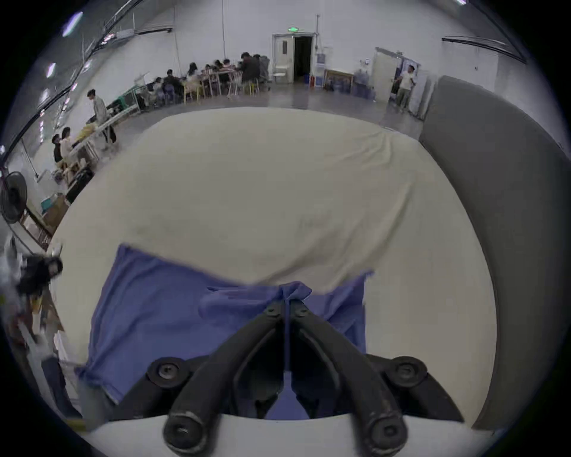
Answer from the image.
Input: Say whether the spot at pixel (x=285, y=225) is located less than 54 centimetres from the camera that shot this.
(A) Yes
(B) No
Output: A
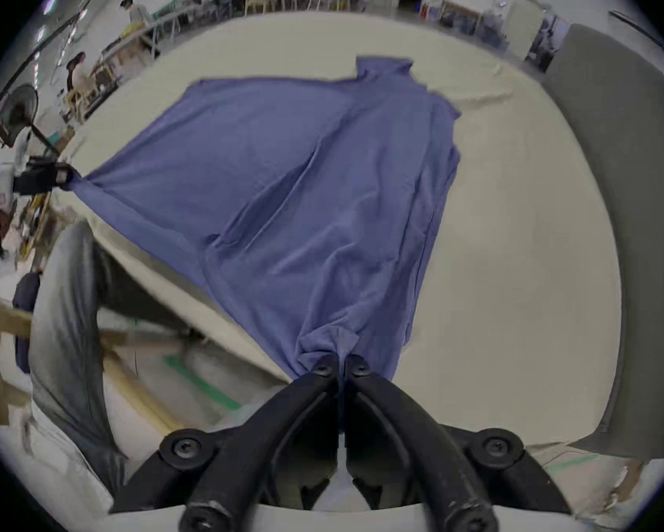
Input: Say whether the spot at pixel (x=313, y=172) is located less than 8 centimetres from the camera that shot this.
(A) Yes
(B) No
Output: B
